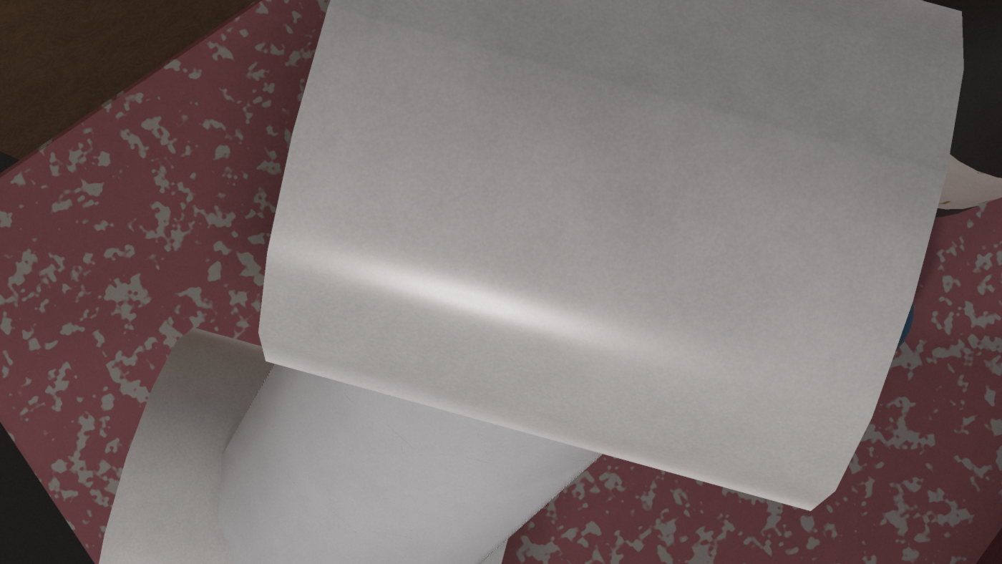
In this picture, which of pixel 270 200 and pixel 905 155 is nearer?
pixel 905 155

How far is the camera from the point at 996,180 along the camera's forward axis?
0.66 meters

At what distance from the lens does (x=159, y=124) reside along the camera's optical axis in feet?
2.64

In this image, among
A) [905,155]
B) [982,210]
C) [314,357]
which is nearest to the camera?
[905,155]

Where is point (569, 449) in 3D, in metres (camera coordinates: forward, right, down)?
(0.442, 0.015, 0.037)

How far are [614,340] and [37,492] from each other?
1.16 m

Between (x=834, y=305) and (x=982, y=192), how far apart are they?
1.167 ft

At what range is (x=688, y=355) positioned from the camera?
0.36m

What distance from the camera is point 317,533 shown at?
0.52 meters

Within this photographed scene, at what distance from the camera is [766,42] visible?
36.6 cm

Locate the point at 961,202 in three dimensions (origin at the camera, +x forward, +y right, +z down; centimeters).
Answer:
(73.0, 16.6, -2.9)

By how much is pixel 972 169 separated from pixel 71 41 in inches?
25.43

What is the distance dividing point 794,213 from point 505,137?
2.07 inches

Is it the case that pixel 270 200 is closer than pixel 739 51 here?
No

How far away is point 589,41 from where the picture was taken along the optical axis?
361mm

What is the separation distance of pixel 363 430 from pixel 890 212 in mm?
153

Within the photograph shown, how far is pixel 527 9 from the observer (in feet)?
1.19

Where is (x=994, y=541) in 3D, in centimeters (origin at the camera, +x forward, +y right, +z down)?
(79.0, 19.3, 10.1)

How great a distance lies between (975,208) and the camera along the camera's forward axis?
2.623ft

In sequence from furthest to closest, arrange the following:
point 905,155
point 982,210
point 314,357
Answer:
1. point 982,210
2. point 314,357
3. point 905,155

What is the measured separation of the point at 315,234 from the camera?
0.36 metres

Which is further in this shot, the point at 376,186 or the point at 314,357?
the point at 314,357

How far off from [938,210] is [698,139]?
43.2cm
